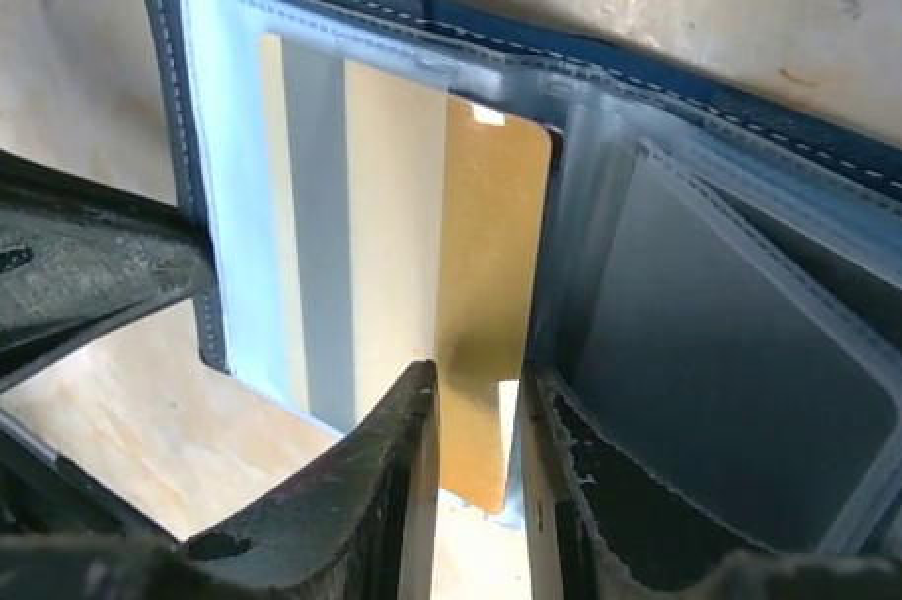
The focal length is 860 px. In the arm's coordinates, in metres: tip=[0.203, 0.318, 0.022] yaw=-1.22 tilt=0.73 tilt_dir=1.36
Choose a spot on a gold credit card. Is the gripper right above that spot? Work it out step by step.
Gold credit card: at (409, 172)
Spot straight below the gripper: (483, 376)
Error right in the picture ≈ -0.011 m
Error up in the picture ≈ 0.037 m
Picture right, in the arm's axes = (cos(yaw), sin(yaw)) = (cos(-1.22), sin(-1.22)) = (0.344, -0.939)
Picture up, in the arm's axes = (-sin(yaw), cos(yaw)) = (0.939, 0.344)
Move = error right * picture right + error up * picture up = -0.011 * (0.344, -0.939) + 0.037 * (0.939, 0.344) = (0.031, 0.023) m
Goal = tip + move = (0.203, 0.318) + (0.031, 0.023) = (0.234, 0.341) m
Length of the move = sqrt(0.031^2 + 0.023^2) = 0.039 m
Lined up (within 0.02 m)? 0.039 >= 0.02, so no
